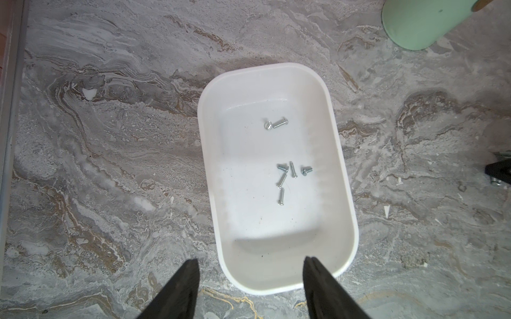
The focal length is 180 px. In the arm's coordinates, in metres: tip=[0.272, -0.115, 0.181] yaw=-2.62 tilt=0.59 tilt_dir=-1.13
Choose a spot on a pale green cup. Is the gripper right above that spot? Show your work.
Pale green cup: at (417, 21)
Where the gripper would land: (245, 214)
Offset right in the picture ≈ 0.248 m
Offset up in the picture ≈ 0.258 m
Picture right, in the arm's axes = (cos(yaw), sin(yaw)) = (cos(-2.62), sin(-2.62)) = (-0.867, -0.498)
Picture up, in the arm's axes = (-sin(yaw), cos(yaw)) = (0.498, -0.867)
Move = offset right × picture right + offset up × picture up = 0.248 × (-0.867, -0.498) + 0.258 × (0.498, -0.867) = (-0.087, -0.347) m
Goal = tip + move = (0.272, -0.115) + (-0.087, -0.347) = (0.185, -0.462) m
Distance to move = √((-0.087)² + (-0.347)²) = 0.358 m
Lined up (within 0.02 m)? 0.358 ≥ 0.02, so no
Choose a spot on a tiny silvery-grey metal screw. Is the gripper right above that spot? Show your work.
Tiny silvery-grey metal screw: at (306, 170)
Where the gripper would land: (245, 214)
Offset right in the picture ≈ 0.090 m
Offset up in the picture ≈ 0.060 m
Picture right, in the arm's axes = (cos(yaw), sin(yaw)) = (cos(-2.62), sin(-2.62)) = (-0.867, -0.498)
Picture up, in the arm's axes = (-sin(yaw), cos(yaw)) = (0.498, -0.867)
Move = offset right × picture right + offset up × picture up = 0.090 × (-0.867, -0.498) + 0.060 × (0.498, -0.867) = (-0.048, -0.097) m
Goal = tip + move = (0.272, -0.115) + (-0.048, -0.097) = (0.224, -0.212) m
Distance to move = √((-0.048)² + (-0.097)²) = 0.108 m
Lined up (within 0.02 m)? 0.108 ≥ 0.02, so no
